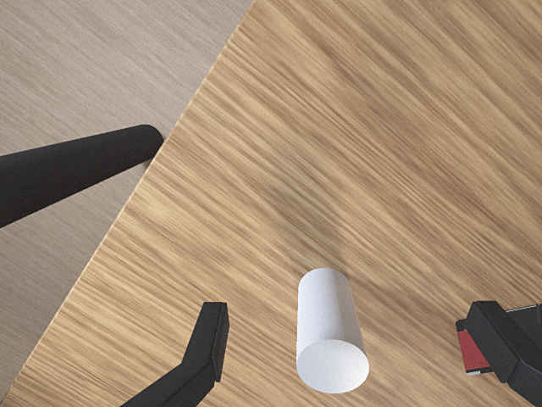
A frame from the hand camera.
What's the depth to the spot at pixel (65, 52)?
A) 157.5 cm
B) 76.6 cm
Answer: B) 76.6 cm
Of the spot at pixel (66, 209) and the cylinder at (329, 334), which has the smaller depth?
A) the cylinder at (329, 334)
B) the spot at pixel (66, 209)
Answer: A) the cylinder at (329, 334)
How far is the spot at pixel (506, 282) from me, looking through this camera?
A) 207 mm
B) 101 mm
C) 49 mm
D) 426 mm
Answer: A) 207 mm
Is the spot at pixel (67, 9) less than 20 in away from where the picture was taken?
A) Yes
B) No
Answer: B) No
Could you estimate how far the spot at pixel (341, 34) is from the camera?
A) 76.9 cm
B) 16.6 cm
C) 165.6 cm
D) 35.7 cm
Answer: B) 16.6 cm
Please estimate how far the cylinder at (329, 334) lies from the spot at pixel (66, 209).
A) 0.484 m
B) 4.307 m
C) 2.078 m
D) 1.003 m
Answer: D) 1.003 m
